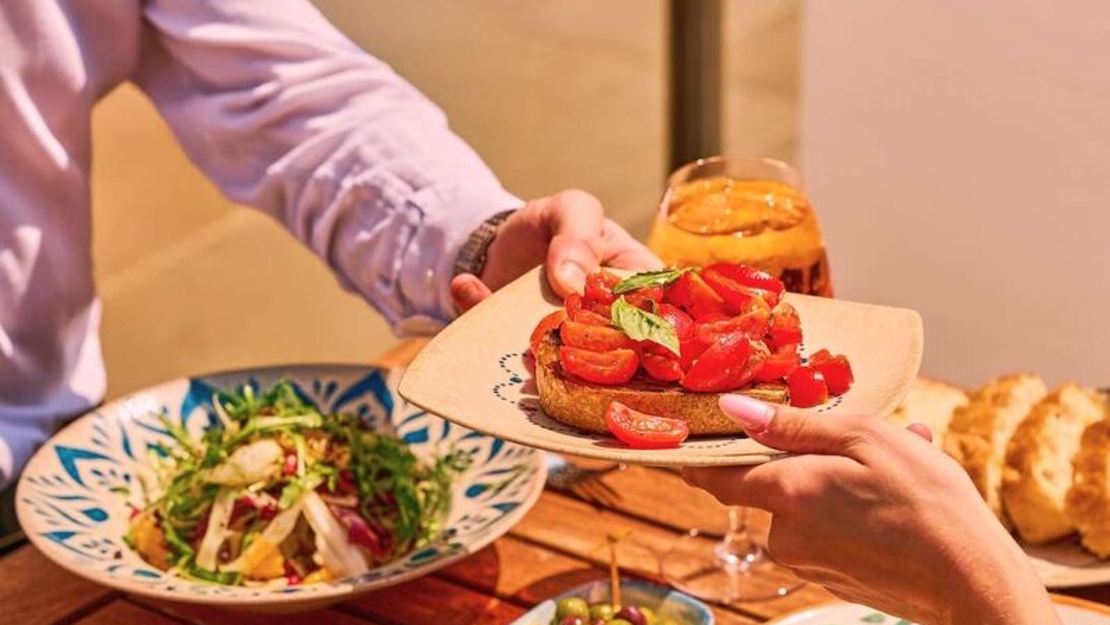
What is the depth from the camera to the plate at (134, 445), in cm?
167.6
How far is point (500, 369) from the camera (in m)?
1.45
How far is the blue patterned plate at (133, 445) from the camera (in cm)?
167.6
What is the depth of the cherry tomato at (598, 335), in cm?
135.7
